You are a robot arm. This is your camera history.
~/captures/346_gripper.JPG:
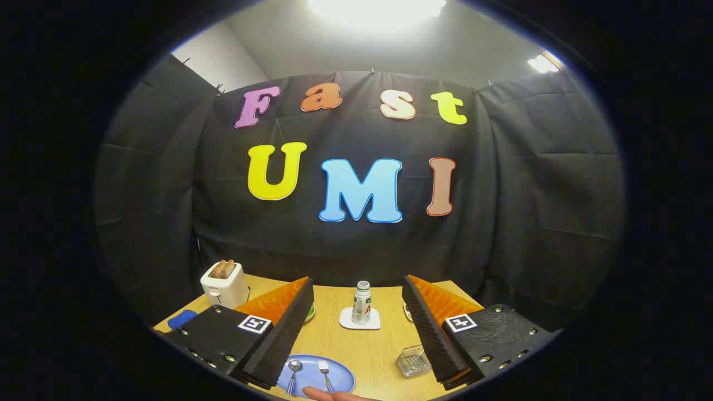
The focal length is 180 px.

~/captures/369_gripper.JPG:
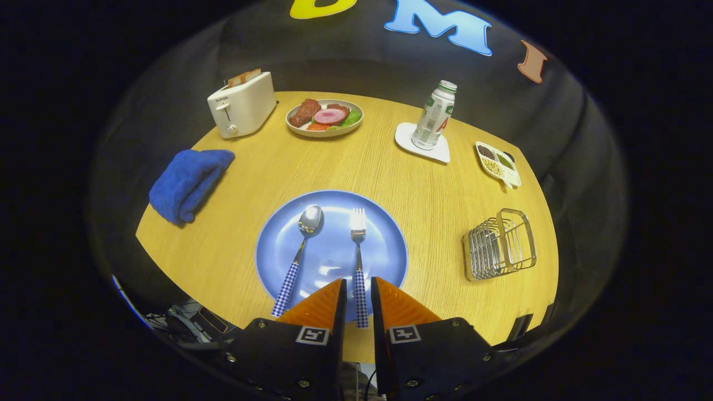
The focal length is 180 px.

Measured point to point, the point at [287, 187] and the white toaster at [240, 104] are 28.4 centimeters apart.
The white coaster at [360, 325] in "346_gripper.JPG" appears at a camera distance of 49.1 centimeters.
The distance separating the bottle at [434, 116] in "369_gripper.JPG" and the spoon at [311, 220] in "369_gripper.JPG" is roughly 33.3 centimeters.
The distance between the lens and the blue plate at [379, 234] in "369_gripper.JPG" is 26.3 centimeters.
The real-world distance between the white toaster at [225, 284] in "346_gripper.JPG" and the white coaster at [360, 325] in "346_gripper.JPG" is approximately 47.3 centimeters.
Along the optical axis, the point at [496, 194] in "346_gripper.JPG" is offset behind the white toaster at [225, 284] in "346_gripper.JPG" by 29.3 centimeters.
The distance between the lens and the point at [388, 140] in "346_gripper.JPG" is 75.3 centimeters.
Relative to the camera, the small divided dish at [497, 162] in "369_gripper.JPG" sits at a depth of 39.9 centimeters.
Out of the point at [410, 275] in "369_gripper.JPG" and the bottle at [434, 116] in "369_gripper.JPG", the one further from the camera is the bottle at [434, 116] in "369_gripper.JPG".
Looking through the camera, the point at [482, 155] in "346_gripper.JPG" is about 72.0 centimeters away.
